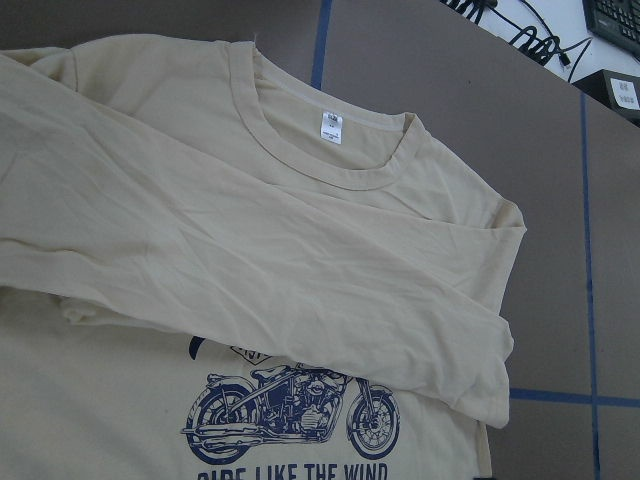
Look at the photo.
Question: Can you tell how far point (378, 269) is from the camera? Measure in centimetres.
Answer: 39 cm

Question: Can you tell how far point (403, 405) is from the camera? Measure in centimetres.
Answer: 39 cm

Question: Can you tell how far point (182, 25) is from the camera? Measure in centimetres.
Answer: 34 cm

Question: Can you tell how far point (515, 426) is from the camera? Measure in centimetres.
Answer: 45 cm

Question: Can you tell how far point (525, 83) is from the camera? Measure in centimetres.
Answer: 56 cm

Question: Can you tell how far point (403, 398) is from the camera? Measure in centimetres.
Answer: 39 cm

